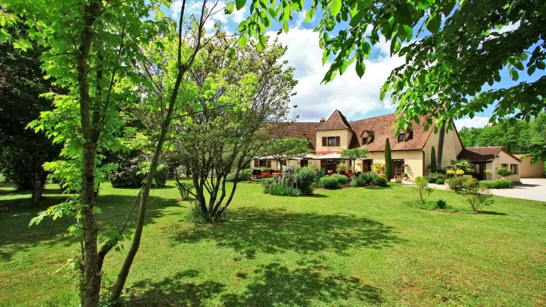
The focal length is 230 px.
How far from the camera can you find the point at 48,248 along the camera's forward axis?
5.69m

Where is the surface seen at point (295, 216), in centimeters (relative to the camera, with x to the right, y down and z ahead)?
(91, 252, 925)

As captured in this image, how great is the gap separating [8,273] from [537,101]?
9.28m

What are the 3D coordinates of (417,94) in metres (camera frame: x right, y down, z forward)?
(2.63, -1.07, 4.18)

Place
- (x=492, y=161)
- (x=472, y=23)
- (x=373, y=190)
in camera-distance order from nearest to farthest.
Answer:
(x=472, y=23) → (x=373, y=190) → (x=492, y=161)

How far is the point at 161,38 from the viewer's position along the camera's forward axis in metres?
6.82

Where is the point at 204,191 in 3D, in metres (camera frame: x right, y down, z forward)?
(-4.70, 2.58, 15.78)

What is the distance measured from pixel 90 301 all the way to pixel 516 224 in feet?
37.4

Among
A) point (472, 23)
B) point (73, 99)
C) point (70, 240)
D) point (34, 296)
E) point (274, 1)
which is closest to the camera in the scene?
point (472, 23)

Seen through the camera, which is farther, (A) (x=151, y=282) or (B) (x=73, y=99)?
(A) (x=151, y=282)

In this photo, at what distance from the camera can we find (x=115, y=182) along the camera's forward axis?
768 inches

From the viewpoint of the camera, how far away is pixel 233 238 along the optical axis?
21.1 feet

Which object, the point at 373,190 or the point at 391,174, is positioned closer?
the point at 373,190

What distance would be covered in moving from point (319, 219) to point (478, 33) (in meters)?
6.92

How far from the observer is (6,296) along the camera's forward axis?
3.64m

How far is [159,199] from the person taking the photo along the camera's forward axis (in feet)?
44.7

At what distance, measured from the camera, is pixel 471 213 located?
9336 millimetres

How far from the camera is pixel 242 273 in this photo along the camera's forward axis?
4.40 metres

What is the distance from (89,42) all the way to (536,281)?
744 cm

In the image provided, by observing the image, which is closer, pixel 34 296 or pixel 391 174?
pixel 34 296

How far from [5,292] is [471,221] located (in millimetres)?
12148

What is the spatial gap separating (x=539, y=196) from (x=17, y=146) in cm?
2738

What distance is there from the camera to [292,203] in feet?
39.9
